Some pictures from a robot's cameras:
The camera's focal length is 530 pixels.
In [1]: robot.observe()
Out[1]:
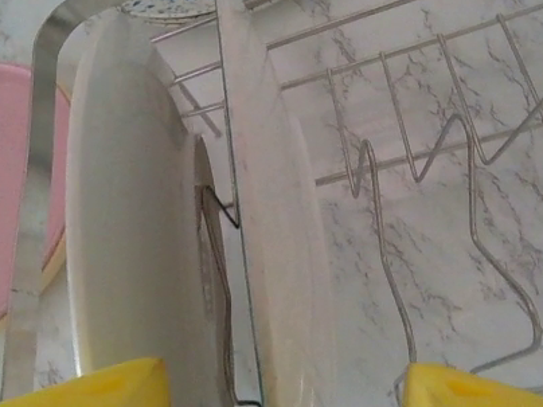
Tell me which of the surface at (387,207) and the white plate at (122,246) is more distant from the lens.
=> surface at (387,207)
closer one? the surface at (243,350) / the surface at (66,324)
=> surface at (243,350)
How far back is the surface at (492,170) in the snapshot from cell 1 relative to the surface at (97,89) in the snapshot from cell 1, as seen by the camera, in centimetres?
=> 13.7
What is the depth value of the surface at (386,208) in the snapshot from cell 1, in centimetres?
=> 27.2
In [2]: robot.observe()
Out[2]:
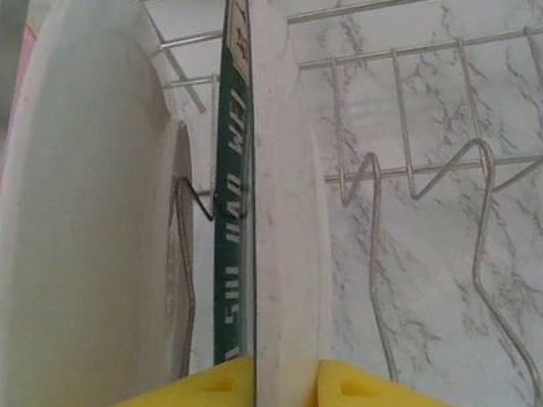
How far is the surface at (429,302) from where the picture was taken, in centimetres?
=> 23.4
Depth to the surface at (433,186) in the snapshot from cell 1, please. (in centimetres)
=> 26.7
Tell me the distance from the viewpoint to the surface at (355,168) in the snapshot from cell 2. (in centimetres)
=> 26.1
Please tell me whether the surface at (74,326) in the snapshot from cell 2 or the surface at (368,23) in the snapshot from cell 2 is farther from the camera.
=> surface at (368,23) in the snapshot from cell 2
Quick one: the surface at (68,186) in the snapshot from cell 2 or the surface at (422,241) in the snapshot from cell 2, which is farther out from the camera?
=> surface at (422,241) in the snapshot from cell 2
